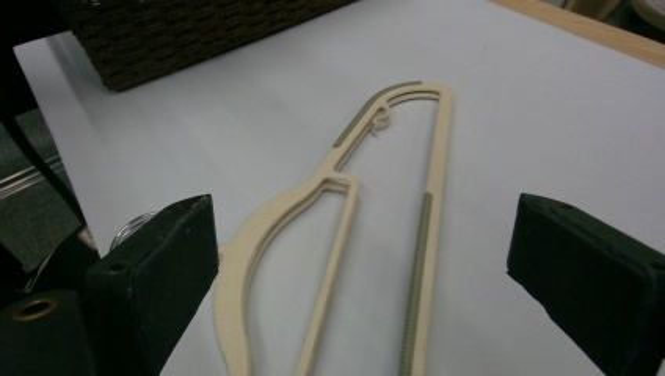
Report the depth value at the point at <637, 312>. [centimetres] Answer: Roughly 6.3 centimetres.
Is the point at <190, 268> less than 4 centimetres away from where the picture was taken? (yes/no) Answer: no
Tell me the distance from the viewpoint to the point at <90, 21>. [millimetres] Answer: Approximately 286 millimetres.
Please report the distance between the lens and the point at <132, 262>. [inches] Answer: It's about 2.4 inches away.
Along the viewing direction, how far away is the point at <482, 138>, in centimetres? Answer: Close to 28.1 centimetres.
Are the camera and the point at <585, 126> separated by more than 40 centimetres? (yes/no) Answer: no
